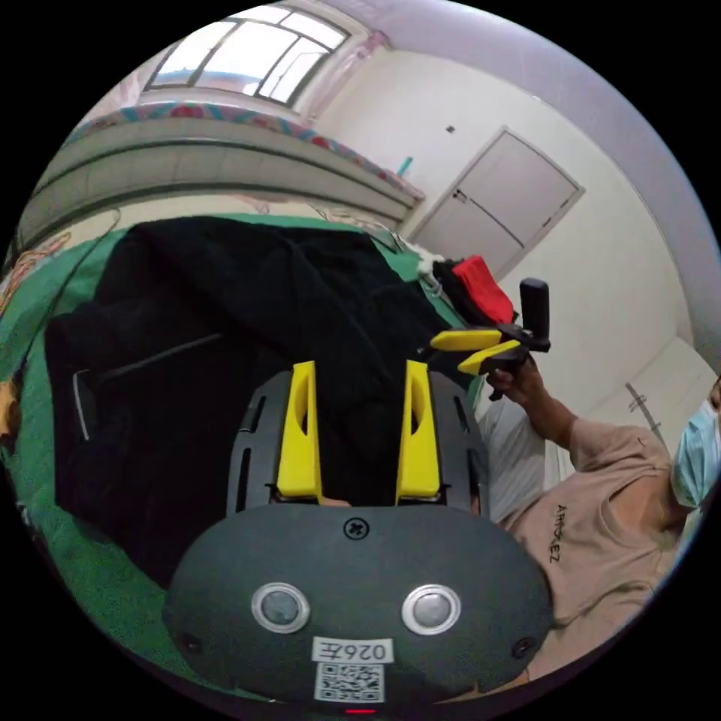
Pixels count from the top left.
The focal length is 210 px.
**Point <514, 259> from point <363, 313>, distance, in m?**
2.68

**Point <481, 203> from point <414, 189>, distance, in m?**
0.85

**Point <317, 210> from point <409, 224>, distance, in m?**
2.24

**Identify whichever of point <317, 210> and point <414, 189> lies farther from the camera.**
point <414, 189>

**How far does point <481, 203> lie from the point of view of this shot, in m?**
1.87

**Distance from camera: which is greater, point <514, 259> or point <363, 313>?**
point <514, 259>

**From this vantage point, how far off is point <409, 224>, in m?**
2.48

